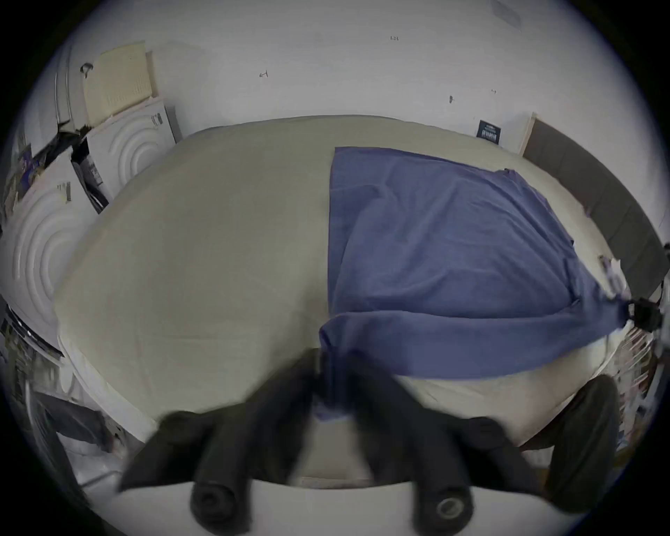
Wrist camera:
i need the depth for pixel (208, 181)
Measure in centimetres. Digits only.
34.8
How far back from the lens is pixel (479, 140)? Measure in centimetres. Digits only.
74.1
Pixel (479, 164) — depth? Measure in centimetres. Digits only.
45.3
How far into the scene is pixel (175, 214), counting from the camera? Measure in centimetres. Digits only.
27.9
